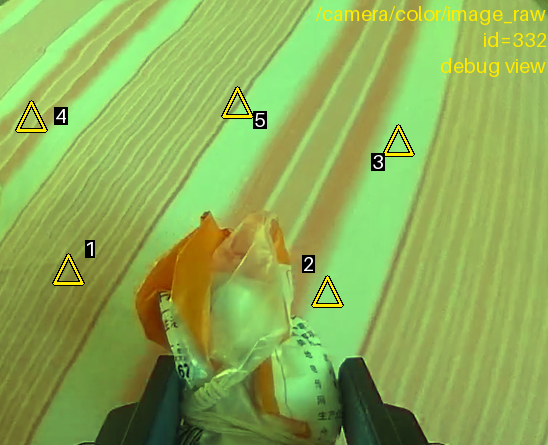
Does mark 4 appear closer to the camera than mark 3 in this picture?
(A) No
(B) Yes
A
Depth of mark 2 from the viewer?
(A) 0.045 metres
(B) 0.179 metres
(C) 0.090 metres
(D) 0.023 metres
B
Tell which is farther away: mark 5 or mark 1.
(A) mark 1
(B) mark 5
B
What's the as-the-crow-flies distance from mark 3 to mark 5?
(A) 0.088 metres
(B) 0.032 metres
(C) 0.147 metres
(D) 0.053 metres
A
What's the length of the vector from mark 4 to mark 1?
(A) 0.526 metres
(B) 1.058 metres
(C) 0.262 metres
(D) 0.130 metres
D
